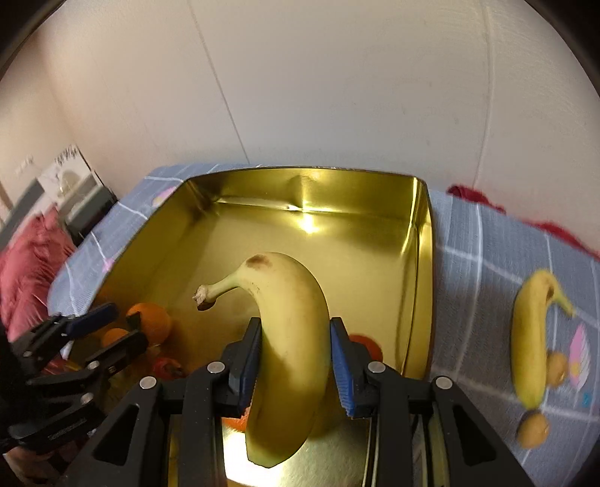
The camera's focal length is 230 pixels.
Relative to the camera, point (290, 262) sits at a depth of 5 inches.
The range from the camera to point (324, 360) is 4 inches.
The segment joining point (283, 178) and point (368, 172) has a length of 3 inches.
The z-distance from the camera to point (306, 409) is 3 inches.
